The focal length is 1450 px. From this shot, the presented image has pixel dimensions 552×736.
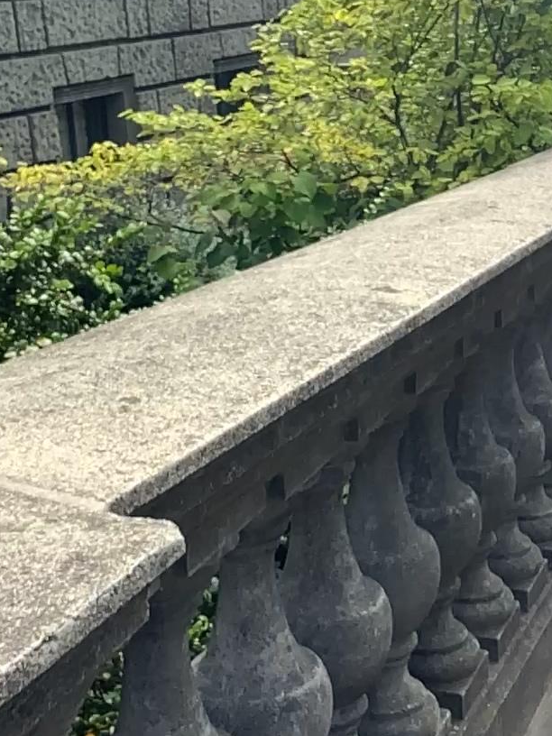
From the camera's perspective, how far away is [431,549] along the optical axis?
2.45 m

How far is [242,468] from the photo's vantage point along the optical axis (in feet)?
5.01

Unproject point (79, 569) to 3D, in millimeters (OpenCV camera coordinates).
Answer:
(-127, 131, 935)

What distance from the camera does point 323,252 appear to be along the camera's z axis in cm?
210

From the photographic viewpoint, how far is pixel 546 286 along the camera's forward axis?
3119mm

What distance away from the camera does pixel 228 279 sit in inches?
74.7

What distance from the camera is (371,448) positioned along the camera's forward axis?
2.18m

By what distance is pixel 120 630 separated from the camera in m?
0.98

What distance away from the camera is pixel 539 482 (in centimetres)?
320

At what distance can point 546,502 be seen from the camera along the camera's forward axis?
3.24 meters
